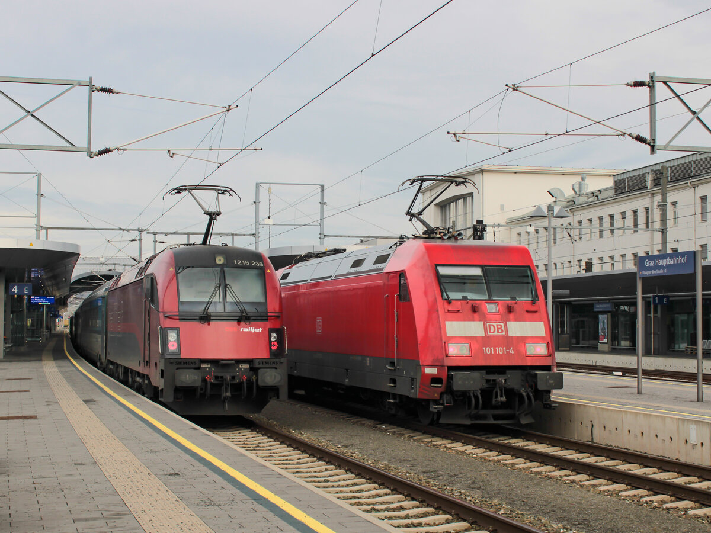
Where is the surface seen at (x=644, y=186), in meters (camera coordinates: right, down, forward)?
(18.83, -5.22, 49.25)

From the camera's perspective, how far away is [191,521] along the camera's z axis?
618 cm

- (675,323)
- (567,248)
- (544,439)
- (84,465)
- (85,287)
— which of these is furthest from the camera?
(85,287)

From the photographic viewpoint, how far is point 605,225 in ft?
173

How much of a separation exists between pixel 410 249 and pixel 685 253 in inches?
248

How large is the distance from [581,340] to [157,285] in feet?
125

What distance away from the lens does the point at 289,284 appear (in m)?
20.5

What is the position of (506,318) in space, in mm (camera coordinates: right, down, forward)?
(2614, 905, 13070)

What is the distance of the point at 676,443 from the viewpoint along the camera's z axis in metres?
11.2

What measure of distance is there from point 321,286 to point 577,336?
33.4 m

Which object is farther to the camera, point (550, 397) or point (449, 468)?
point (550, 397)

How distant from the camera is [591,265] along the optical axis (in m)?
54.8

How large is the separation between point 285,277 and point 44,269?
2000cm

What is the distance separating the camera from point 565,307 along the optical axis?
1870 inches

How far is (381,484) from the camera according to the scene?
9.19 metres

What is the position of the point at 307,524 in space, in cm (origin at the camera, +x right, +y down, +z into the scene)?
(-38, 207, 608)

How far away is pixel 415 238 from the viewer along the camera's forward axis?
14.1 metres

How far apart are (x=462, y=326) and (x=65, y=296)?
71.7 metres

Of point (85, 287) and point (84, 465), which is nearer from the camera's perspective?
point (84, 465)

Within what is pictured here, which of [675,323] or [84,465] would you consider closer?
[84,465]

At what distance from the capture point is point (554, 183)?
78125 mm

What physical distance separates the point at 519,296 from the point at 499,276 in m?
0.49

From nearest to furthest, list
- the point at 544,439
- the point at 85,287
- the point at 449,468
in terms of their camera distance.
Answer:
the point at 449,468, the point at 544,439, the point at 85,287
